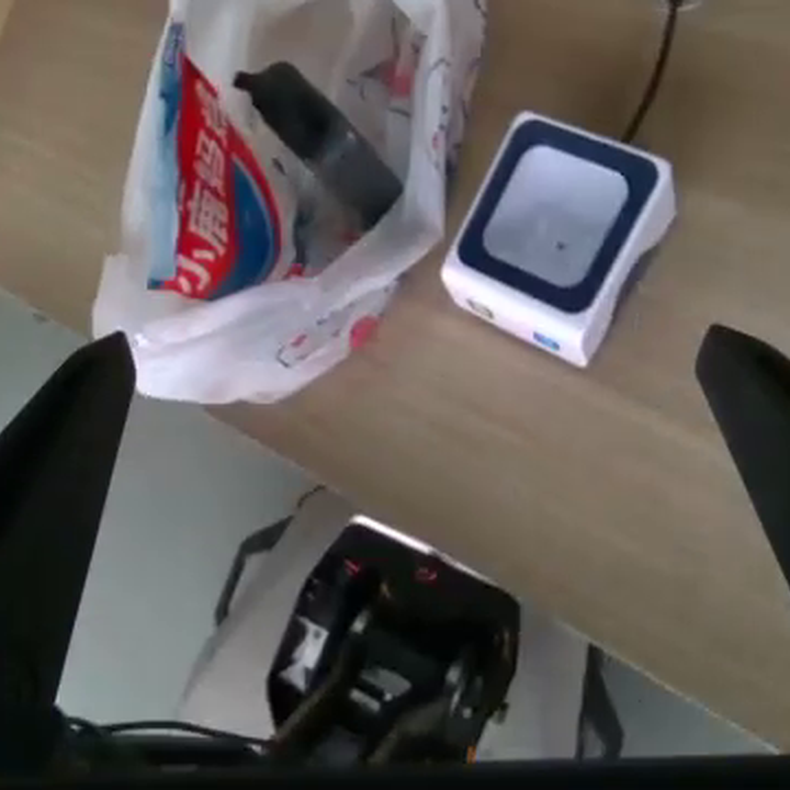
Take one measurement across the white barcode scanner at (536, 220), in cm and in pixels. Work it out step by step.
True size ~ 9.4 cm
Edge pixels: (480, 193), (633, 269)
Size in the image = sqrt((633 - 480)**2 + (269 - 193)**2) = 171 px
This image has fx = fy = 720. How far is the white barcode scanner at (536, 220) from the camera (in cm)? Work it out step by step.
Depth = focal length * true size / size in the image = 720 * 9.4 / 171 = 39.6 cm
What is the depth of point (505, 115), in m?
0.483
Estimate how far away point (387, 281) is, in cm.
46.1
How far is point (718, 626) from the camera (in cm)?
38.3
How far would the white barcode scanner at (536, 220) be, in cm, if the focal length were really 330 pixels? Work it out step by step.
Depth = focal length * true size / size in the image = 330 * 9.4 / 171 = 18.1 cm
